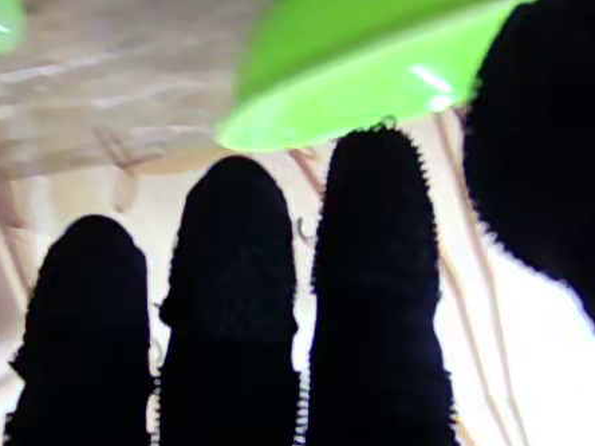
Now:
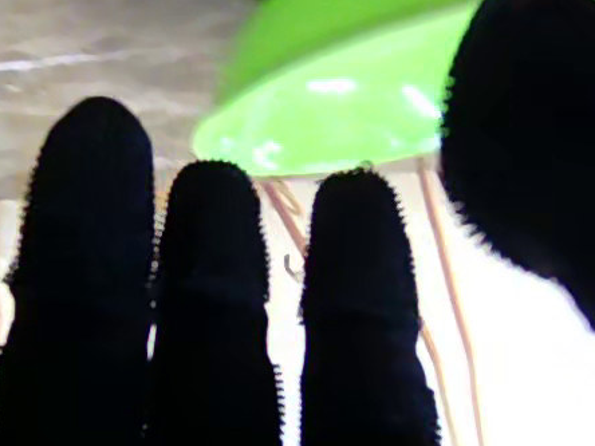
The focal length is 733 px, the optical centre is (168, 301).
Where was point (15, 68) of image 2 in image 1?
[43, 73]
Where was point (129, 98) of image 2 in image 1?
[149, 83]
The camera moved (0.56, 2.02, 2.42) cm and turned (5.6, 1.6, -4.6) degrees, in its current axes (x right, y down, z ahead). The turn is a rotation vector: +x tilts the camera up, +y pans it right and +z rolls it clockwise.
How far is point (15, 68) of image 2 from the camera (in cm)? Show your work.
In image 1: (43, 73)
Lens distortion: small
Without the rotation = (43, 73) rotated by (-5.6, -1.6, 4.6) degrees = (41, 139)
Disparity in y = 139 - 68 = 71 px
Pixels from centre = 139 - 301 = -162 px
Depth = (focal length · move down - pixels from centre · move ahead) / disparity = (733 · 2.02 - (-162) · 2.42) / 71 = (1480.66 - (-392.04)) / 71 = 1872.7 / 71 = 26.4 cm
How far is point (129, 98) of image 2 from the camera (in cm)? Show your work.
In image 1: (149, 83)
Lens distortion: small
Without the rotation = (149, 83) rotated by (-5.6, -1.6, 4.6) degrees = (144, 157)
Disparity in y = 157 - 98 = 59 px
Pixels from centre = 157 - 301 = -144 px
Depth = (focal length · move down - pixels from centre · move ahead) / disparity = (733 · 2.02 - (-144) · 2.42) / 59 = (1480.66 - (-348.48)) / 59 = 1829.14 / 59 = 31.0 cm
